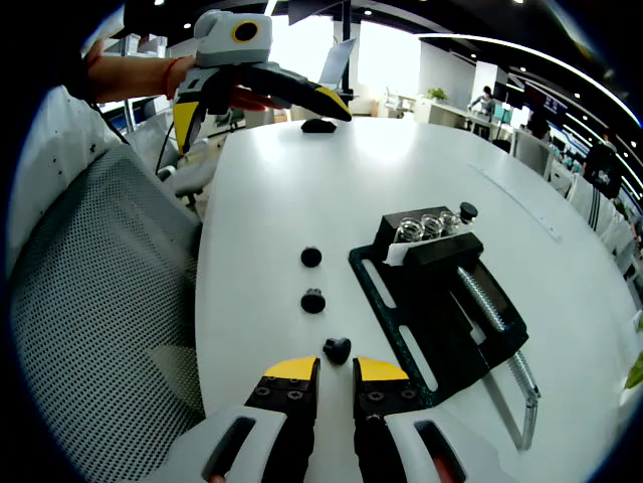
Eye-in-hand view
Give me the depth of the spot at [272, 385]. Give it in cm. 8.0 cm
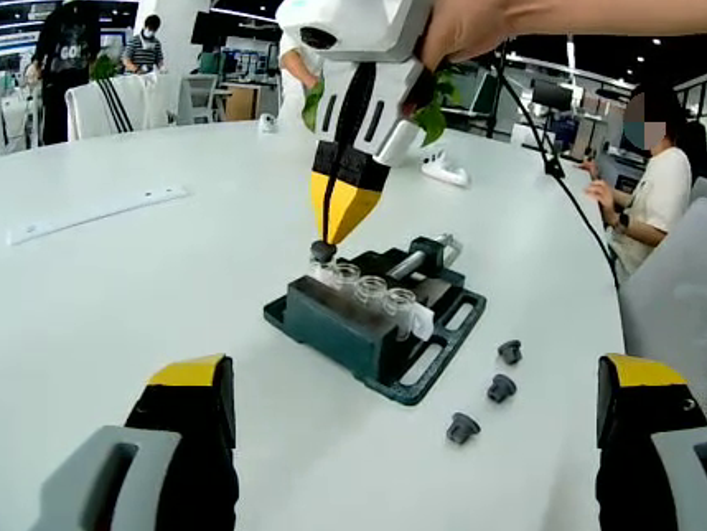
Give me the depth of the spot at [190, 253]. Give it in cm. 33.9 cm
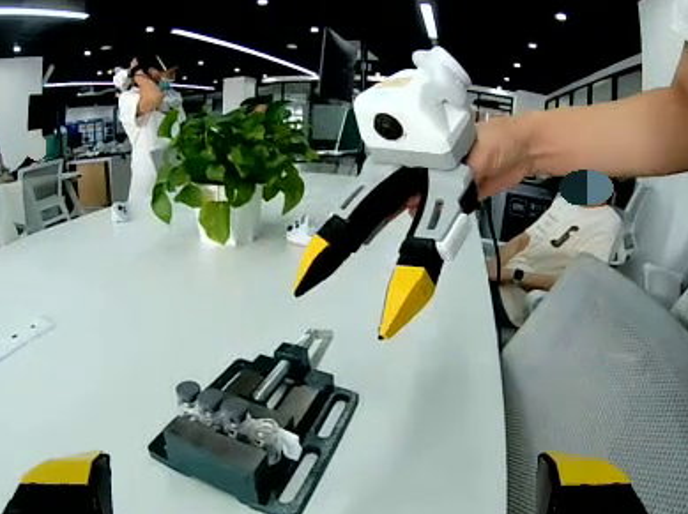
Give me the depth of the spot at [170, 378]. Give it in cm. 34.3 cm
